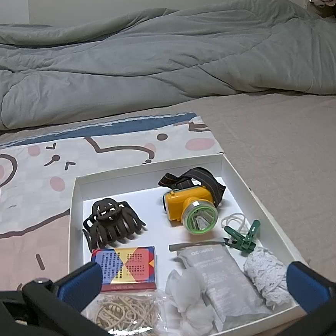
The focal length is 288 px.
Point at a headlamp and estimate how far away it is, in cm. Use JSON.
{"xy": [191, 205], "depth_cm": 37.7}
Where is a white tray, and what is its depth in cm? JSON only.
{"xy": [75, 219], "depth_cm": 40.0}
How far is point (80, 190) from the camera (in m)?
0.462
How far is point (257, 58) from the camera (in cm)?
84.9
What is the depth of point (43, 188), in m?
0.495
